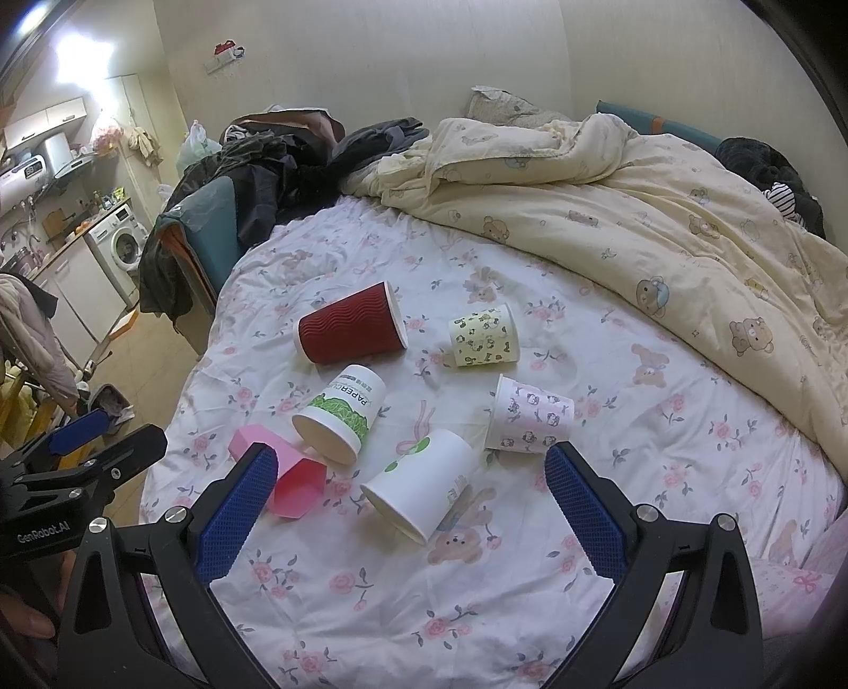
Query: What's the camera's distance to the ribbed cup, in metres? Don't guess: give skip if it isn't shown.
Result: 0.360
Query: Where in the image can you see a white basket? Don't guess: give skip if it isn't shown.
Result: skip
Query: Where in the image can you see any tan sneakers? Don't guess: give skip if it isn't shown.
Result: skip
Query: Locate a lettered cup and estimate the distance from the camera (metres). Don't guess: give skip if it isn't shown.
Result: x=339, y=416, 0.274m
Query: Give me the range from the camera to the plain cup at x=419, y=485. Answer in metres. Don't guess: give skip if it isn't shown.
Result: 0.220
